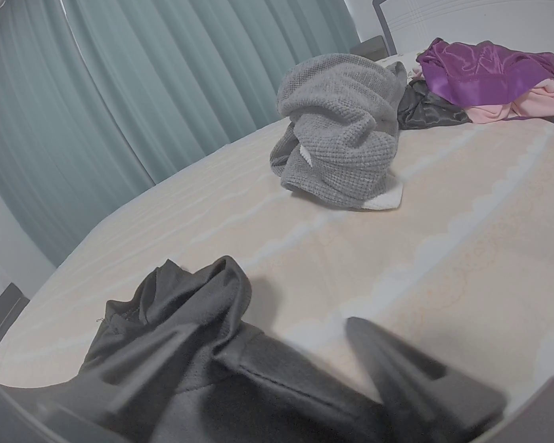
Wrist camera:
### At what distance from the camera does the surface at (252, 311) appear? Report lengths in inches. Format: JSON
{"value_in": 4.4}

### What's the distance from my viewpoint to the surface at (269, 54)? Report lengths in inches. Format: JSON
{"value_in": 41.2}

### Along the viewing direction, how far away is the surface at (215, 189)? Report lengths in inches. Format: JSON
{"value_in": 14.2}

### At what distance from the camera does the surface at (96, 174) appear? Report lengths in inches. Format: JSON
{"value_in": 45.6}

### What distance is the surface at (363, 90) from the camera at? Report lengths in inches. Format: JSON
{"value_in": 7.2}

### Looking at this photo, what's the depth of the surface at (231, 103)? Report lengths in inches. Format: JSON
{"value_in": 44.9}

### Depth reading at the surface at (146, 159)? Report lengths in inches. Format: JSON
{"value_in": 46.9}

